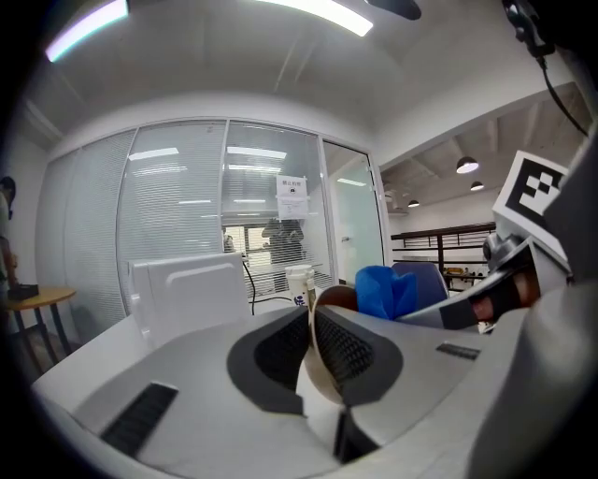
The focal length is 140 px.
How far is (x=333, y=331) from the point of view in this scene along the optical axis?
0.261 ft

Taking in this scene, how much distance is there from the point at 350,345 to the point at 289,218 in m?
1.290

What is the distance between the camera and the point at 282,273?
4.145 ft

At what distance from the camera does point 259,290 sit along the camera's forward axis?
45.65 inches

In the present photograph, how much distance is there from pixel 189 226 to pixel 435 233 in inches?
99.45

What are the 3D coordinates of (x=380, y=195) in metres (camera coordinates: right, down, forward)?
(1.095, -0.601, 1.940)

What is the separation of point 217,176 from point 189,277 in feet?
3.716

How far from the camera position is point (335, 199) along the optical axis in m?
1.763

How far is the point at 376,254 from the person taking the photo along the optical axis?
1.944m

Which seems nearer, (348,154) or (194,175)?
(194,175)

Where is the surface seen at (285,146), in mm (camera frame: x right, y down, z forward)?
(-240, -952, 1357)

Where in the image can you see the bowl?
(324, 379)

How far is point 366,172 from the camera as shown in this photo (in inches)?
78.97

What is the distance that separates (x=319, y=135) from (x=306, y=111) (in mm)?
416

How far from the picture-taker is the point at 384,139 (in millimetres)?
1859

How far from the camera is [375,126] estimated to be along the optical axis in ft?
6.442

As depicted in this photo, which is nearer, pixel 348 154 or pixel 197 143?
pixel 197 143

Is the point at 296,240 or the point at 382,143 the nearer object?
the point at 296,240
